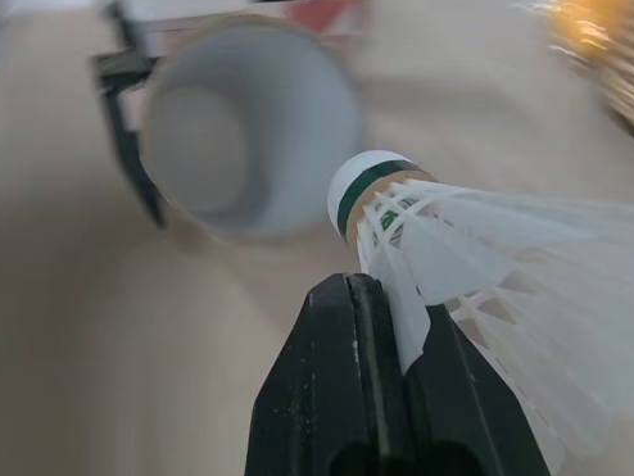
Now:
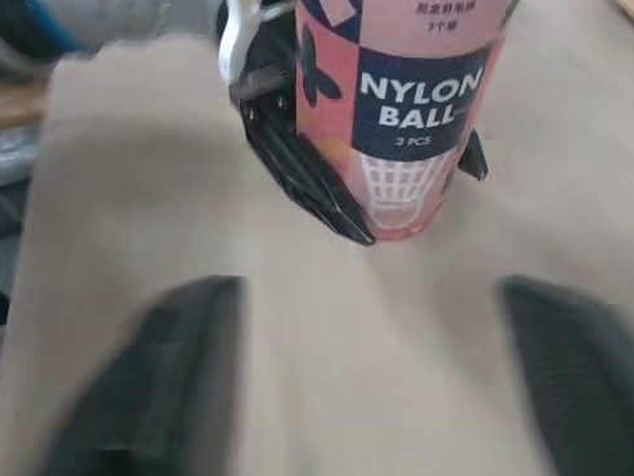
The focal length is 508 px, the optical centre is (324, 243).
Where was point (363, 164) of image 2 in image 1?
moved
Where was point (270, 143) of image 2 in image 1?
moved
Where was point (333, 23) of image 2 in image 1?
moved
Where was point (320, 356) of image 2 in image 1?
out of view
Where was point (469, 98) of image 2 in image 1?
moved
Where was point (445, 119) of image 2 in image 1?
moved
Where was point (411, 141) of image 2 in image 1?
moved
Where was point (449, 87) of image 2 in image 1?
moved
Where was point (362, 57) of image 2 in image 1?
moved
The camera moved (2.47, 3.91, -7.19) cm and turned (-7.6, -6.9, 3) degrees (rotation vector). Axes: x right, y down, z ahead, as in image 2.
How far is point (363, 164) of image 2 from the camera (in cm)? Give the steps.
In image 1: it moved, so can't triangulate
Estimated depth ≈ 17.0 cm
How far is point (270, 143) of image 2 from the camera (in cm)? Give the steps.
In image 1: it moved, so can't triangulate
Estimated depth ≈ 19.8 cm
